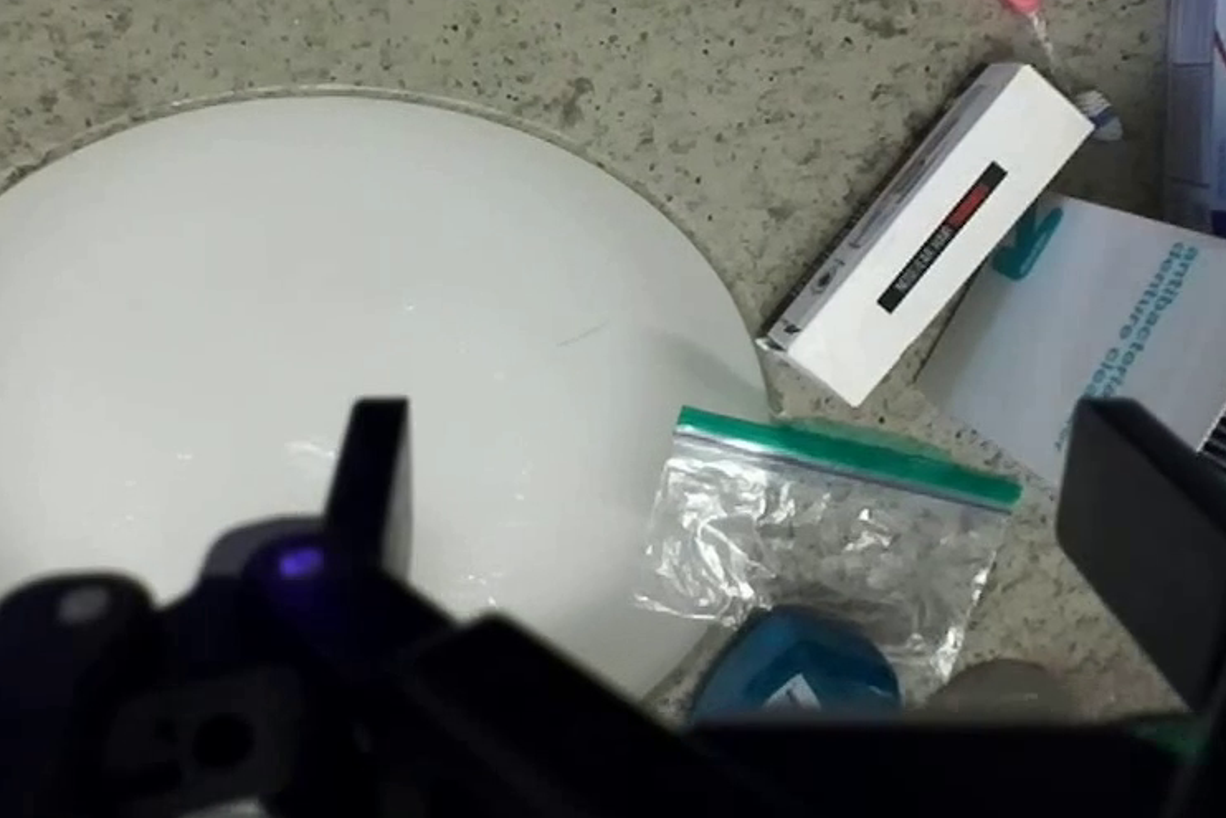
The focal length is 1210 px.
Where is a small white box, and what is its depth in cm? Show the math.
Location: (998, 147)
Endpoints: (808, 374), (1050, 85)
Apparent span = sqrt((1050 - 808)^2 + (374 - 85)^2) = 377 px
Actual span ≈ 15.7 cm
Depth = focal length * actual span / apparent span = 1210 * 15.7 / 377 = 50.4 cm
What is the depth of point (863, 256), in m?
0.513
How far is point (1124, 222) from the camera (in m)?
0.473
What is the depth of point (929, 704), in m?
0.589
